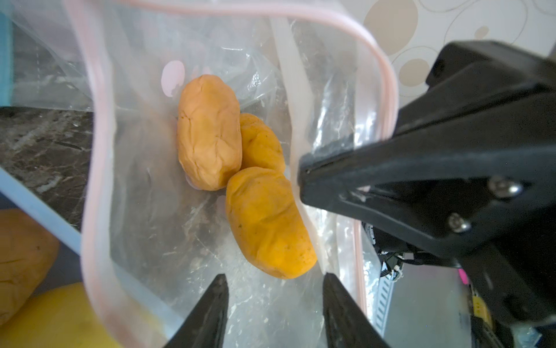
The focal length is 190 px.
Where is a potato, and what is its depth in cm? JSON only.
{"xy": [209, 134], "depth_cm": 13.6}
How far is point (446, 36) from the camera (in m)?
0.38
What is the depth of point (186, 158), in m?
0.14
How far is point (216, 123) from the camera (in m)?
0.14
